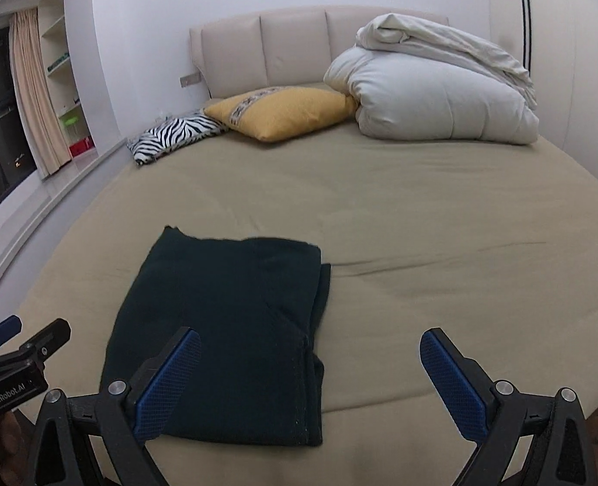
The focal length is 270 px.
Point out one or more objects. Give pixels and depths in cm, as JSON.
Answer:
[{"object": "dark green folded garment", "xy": [231, 336], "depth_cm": 23.6}, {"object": "tan bed sheet", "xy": [447, 245], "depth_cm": 33.1}]

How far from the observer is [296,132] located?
0.700 m

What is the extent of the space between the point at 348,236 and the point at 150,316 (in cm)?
27.4

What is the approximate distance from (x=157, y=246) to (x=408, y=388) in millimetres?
375

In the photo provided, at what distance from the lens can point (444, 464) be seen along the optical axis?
0.445 ft

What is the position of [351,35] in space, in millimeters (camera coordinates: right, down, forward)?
(328, -1383, 1361)

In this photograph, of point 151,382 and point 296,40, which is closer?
point 151,382

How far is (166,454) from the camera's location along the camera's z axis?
0.164 metres

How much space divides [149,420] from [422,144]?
0.729m

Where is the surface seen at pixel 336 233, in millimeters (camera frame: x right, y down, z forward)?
(52, -13, 376)

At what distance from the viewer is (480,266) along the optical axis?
11.54 inches

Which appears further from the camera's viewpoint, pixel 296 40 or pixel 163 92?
pixel 163 92

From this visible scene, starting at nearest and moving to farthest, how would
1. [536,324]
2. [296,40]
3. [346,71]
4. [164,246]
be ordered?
[536,324] < [164,246] < [346,71] < [296,40]

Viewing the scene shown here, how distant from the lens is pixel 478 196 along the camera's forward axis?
0.416 meters

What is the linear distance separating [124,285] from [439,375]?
0.410 m

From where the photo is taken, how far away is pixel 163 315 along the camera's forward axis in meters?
0.261

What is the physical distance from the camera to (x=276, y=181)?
516mm

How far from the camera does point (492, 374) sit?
186 millimetres
